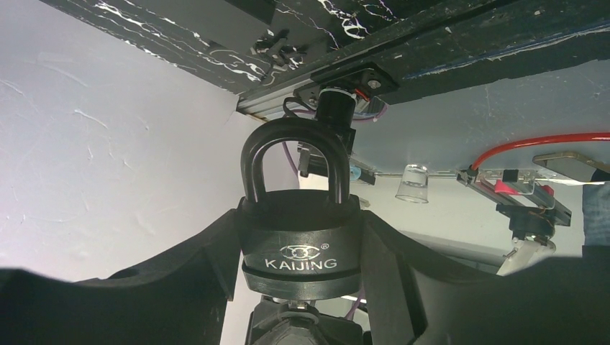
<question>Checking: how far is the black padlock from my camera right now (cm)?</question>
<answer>around 12.5 centimeters</answer>
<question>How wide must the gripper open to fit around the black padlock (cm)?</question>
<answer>around 5.1 centimeters</answer>
